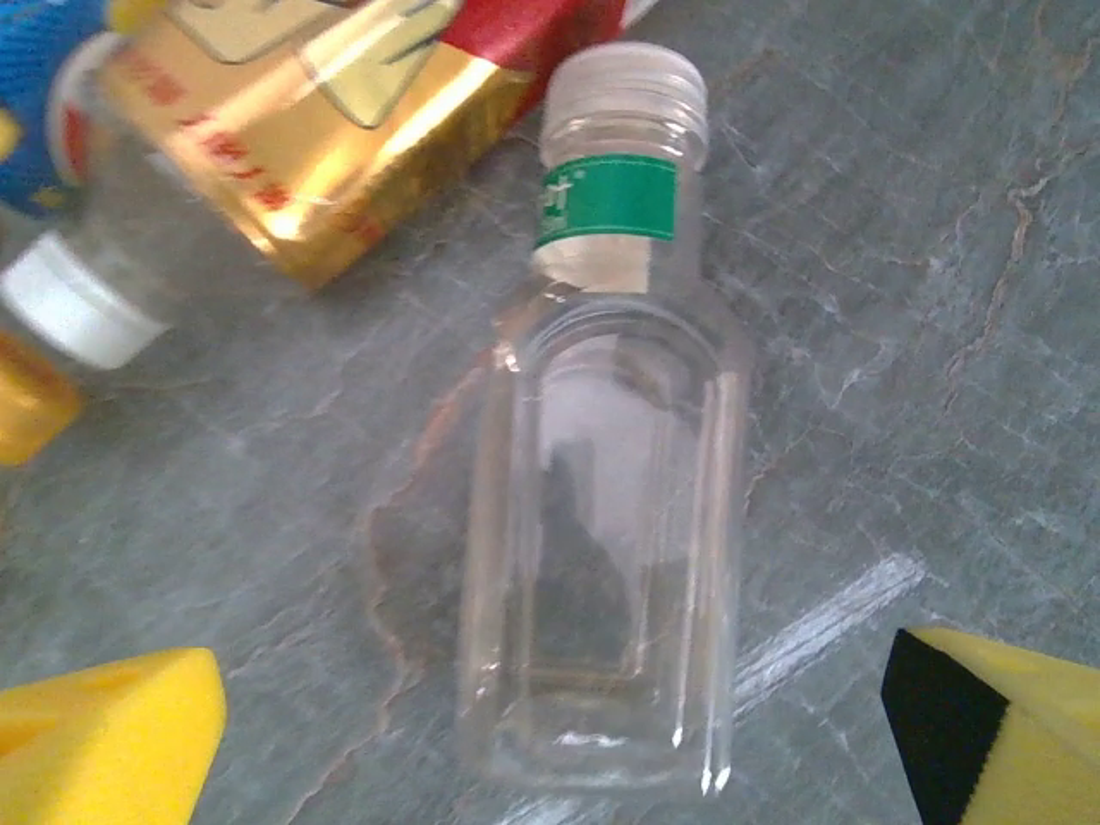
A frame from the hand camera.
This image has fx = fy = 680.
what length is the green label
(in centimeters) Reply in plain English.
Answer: I make the green label about 3.0 cm.
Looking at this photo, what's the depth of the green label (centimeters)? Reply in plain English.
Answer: Close to 14.9 cm.
